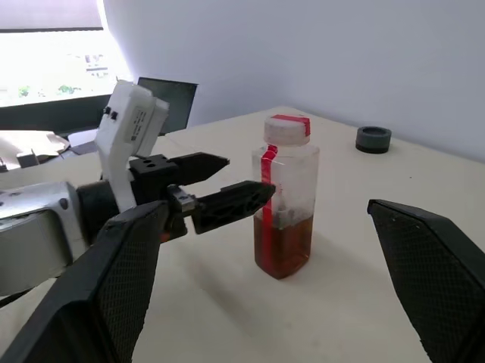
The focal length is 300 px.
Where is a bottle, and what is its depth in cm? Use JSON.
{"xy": [286, 162], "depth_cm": 25.3}
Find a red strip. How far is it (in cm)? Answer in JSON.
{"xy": [304, 120], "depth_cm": 25.7}
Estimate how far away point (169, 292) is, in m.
0.298
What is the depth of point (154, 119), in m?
0.198
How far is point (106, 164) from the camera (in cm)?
19.3
